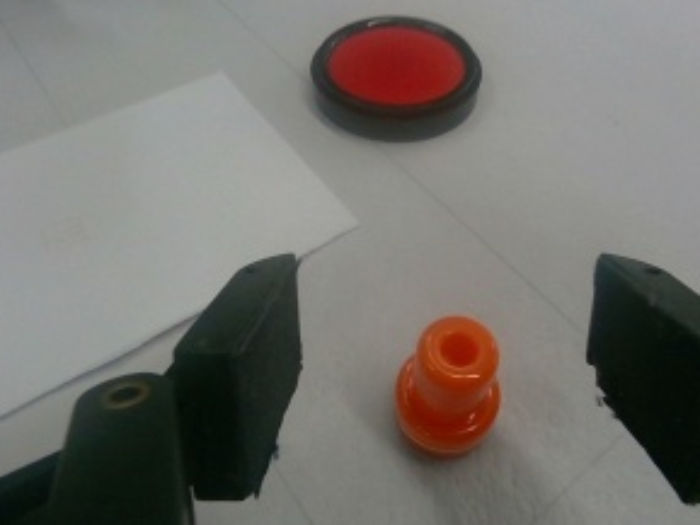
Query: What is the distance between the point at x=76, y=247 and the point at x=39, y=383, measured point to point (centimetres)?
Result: 4.7 centimetres
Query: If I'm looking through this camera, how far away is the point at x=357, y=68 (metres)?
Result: 0.213 metres
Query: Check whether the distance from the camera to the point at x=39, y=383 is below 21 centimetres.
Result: yes
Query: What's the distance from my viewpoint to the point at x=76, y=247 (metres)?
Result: 0.180 metres
